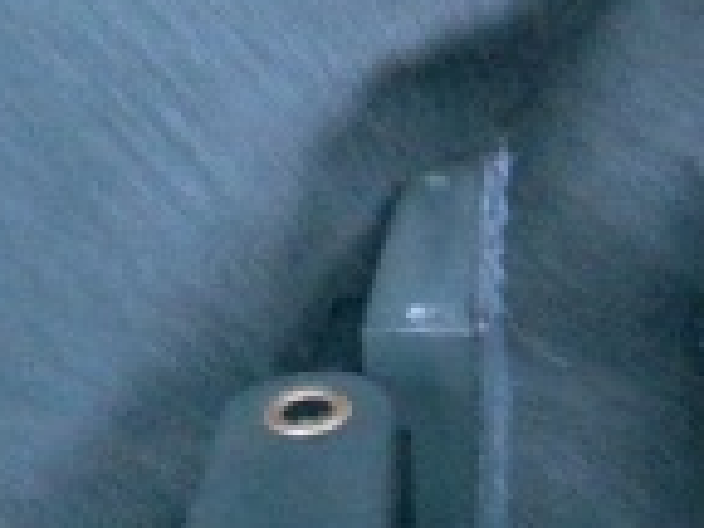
Which one is deeper in the image, the point at [163, 501] or the point at [691, 41]?
Answer: The point at [691, 41]
distance the point at [22, 457] and the cloth near [613, 403]
I need it in cm. No need to be exact.
Answer: 5 cm
Along the viewing direction, how far away is the cloth near [613, 403] in cm? No need to be exact.
Answer: 11 cm
What distance separates the point at [598, 246] from the camera in cm? No need to be exact.
Answer: 11 cm
Estimate the distance that separates the point at [163, 501] and the point at [623, 222]. I need it in cm. No need to be exact.
Answer: 5 cm
Say whether the point at [418, 325] sits closer to the lens than the point at [623, 222] does. Answer yes or no.
Answer: Yes
